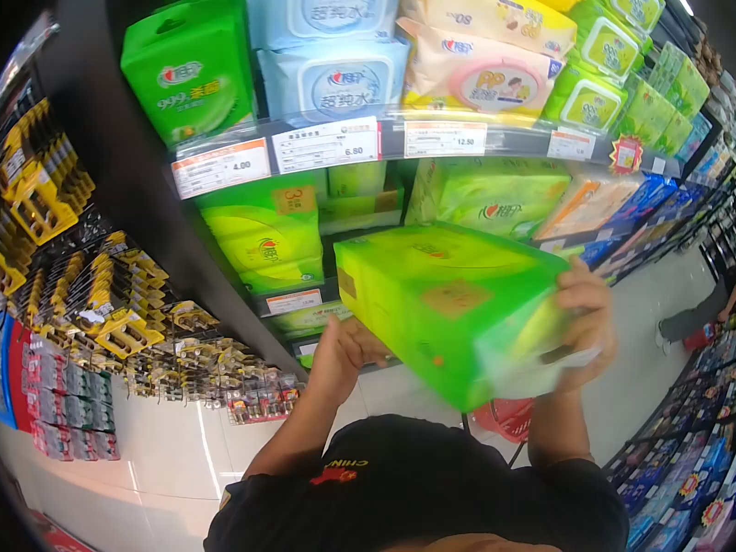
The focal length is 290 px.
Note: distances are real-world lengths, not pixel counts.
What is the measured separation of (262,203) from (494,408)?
1216 mm

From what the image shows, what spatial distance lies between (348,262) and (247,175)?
0.501 ft

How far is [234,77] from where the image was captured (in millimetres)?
148

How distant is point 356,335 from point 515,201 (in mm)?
335

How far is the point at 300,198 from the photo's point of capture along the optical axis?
0.984 feet

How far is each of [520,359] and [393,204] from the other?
0.37 metres

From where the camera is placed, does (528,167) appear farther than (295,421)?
Yes

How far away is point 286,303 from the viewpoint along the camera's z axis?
0.48 meters

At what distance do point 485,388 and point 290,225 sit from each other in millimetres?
277

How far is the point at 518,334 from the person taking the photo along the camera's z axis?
186 millimetres

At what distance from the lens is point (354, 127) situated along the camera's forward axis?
0.23 m

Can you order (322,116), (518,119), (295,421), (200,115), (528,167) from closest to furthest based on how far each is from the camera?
(200,115) → (322,116) → (518,119) → (295,421) → (528,167)

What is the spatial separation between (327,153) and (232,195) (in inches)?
4.16

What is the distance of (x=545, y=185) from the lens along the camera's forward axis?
392mm

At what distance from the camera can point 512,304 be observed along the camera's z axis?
0.19 metres

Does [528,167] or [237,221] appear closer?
[237,221]

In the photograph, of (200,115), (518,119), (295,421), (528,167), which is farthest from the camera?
(528,167)

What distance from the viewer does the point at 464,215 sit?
42.4 cm

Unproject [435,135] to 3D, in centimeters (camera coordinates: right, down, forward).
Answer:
(6.4, -13.7, 24.7)

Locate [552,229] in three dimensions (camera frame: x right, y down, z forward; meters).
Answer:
(0.389, -0.100, 0.507)

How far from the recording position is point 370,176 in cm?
42.9

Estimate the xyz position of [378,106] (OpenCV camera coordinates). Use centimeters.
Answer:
(0.7, -15.1, 22.3)
